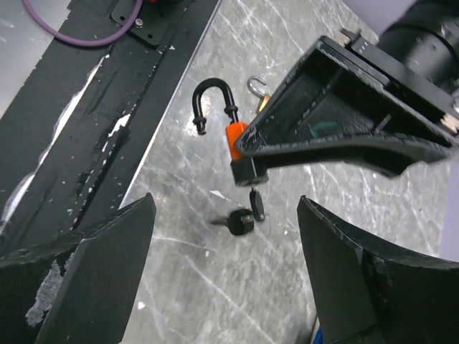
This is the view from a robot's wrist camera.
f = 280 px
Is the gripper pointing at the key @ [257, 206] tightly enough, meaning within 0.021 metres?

no

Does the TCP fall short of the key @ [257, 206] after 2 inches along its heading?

no

